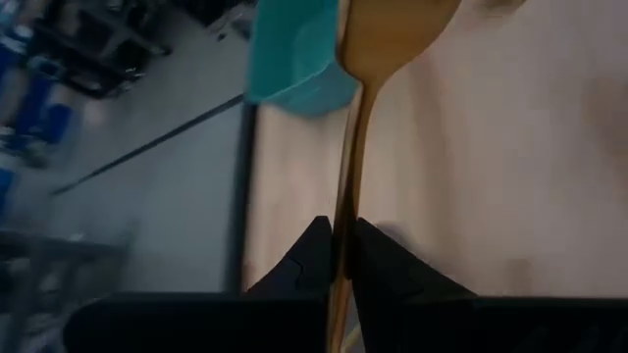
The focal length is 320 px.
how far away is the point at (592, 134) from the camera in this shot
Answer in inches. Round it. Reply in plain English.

The point at (592, 134) is at a depth of 10 inches.

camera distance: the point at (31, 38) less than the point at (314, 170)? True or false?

false

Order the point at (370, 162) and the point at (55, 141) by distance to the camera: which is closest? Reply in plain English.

Comparing the point at (370, 162) and the point at (55, 141), the smaller distance from the camera belongs to the point at (370, 162).

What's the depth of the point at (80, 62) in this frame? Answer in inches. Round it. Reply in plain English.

In camera coordinates, the point at (80, 62) has a depth of 134 inches.

